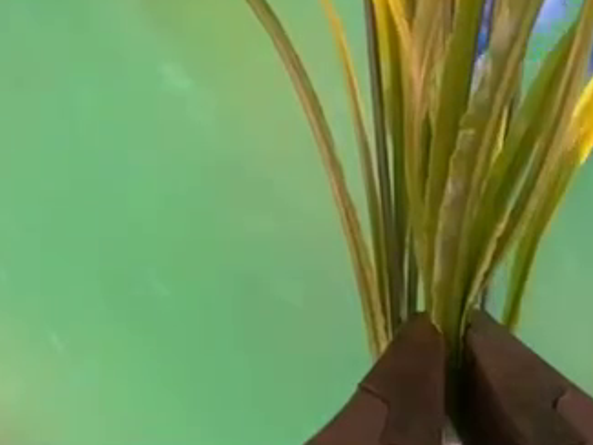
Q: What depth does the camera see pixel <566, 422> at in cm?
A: Approximately 5.9 cm.
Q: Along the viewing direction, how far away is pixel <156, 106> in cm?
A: 29.0 cm.
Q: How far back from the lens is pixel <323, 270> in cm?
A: I'd say 24.3 cm.
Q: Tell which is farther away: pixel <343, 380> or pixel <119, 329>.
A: Pixel <119, 329> is further.
